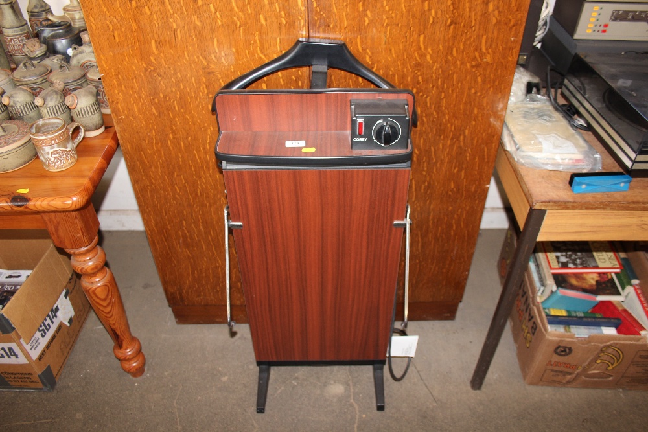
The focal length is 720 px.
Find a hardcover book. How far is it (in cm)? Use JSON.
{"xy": [581, 256], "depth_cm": 200.6}
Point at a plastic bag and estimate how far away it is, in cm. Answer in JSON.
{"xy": [545, 138], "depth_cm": 170.5}
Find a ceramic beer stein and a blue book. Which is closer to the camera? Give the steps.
Ceramic beer stein: pixel (56, 142), depth ≈ 164.3 cm
Blue book: pixel (584, 321), depth ≈ 192.7 cm
Depths: 164.3 < 192.7
Closer: ceramic beer stein
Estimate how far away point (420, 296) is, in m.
2.132
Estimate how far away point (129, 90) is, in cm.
166.8
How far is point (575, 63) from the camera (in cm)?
182.1
